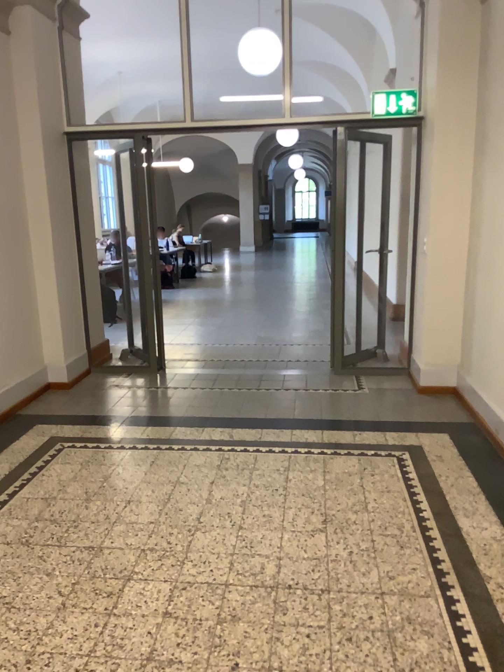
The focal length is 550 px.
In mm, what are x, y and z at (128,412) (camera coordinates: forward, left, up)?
(4094, 907, -620)

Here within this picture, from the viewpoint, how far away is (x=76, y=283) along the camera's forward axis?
194 inches

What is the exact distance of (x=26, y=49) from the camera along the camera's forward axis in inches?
169

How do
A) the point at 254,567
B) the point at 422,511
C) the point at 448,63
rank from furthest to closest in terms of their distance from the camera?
the point at 448,63
the point at 422,511
the point at 254,567

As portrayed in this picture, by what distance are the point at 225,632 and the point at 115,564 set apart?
0.62 m

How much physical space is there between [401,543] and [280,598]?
65 cm

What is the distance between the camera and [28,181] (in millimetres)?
4336

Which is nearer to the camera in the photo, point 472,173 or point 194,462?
point 194,462

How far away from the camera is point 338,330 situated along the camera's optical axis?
4949mm

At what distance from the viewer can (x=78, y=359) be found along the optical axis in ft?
16.2

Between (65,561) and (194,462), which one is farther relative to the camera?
(194,462)

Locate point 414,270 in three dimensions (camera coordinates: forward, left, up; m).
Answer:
(4.42, -1.31, 0.47)

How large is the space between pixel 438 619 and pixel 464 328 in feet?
8.84

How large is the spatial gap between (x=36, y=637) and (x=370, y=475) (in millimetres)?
1820

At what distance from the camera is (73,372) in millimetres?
4863

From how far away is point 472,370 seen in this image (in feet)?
13.2

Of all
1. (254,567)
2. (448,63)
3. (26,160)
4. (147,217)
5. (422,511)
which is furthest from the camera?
(147,217)

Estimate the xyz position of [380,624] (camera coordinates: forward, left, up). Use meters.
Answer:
(1.96, -0.46, -1.05)

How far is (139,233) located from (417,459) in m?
3.12

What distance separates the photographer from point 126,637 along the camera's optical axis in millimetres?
1918

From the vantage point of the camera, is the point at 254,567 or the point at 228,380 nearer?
the point at 254,567

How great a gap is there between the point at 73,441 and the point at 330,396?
1949 mm

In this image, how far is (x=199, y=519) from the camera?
104 inches
